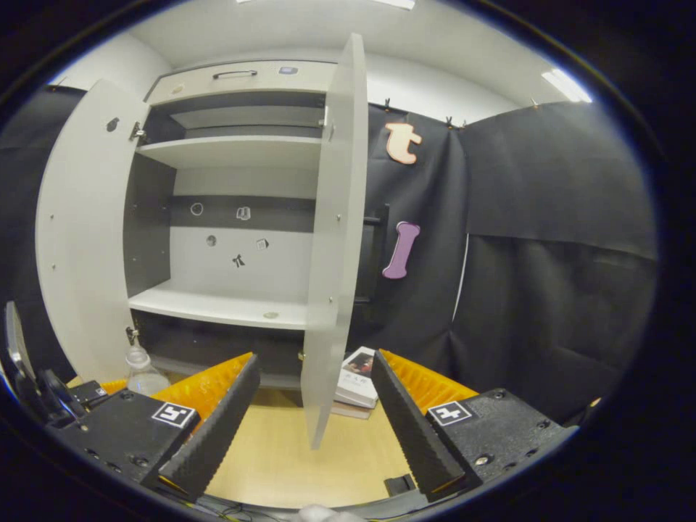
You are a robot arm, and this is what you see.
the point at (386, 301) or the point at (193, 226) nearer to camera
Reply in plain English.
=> Should be the point at (193, 226).
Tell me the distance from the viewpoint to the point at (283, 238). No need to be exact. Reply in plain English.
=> The camera is 0.67 m from the point at (283, 238).
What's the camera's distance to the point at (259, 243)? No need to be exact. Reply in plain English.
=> That's 0.66 m.
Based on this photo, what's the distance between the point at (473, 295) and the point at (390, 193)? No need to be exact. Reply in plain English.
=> roughly 0.67 m
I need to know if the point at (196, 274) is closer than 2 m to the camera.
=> yes
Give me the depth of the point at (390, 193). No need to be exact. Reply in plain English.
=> 1.03 m from the camera.
